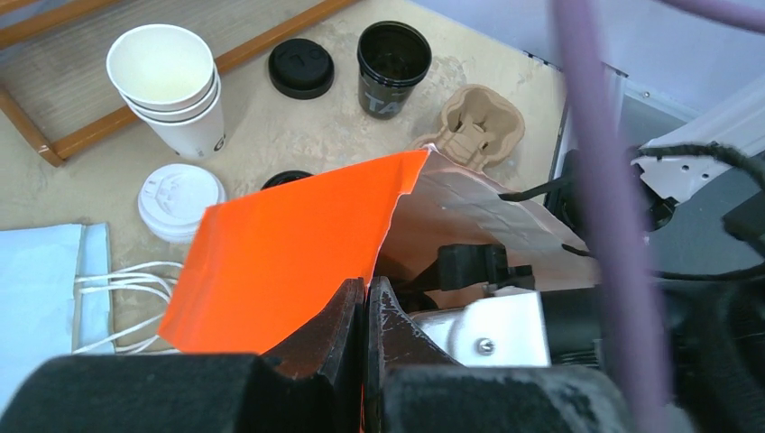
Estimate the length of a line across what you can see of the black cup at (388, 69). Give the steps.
Physical size ≈ 8.1 cm
Edges: (360, 69), (428, 69)
Size in pixels = 428 - 360 = 68 px
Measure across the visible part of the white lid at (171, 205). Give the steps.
Physical size ≈ 8.6 cm
Edges: (151, 229), (203, 169)
Size in pixels = sqrt((203 - 151)^2 + (229 - 169)^2) = 79 px
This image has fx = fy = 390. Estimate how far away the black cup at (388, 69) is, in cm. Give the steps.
Distance = focal length * physical size / size in pixels = 390 * 8.1 / 68 = 46.5 cm
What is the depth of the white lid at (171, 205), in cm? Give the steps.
Distance = focal length * physical size / size in pixels = 390 * 8.6 / 79 = 42.5 cm
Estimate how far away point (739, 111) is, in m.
0.338
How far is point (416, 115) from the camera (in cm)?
55.9
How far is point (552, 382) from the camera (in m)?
0.033
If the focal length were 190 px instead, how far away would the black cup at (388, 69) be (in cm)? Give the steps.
Distance = focal length * physical size / size in pixels = 190 * 8.1 / 68 = 22.6 cm
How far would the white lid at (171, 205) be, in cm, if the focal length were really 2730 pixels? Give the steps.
Distance = focal length * physical size / size in pixels = 2730 * 8.6 / 79 = 297.2 cm
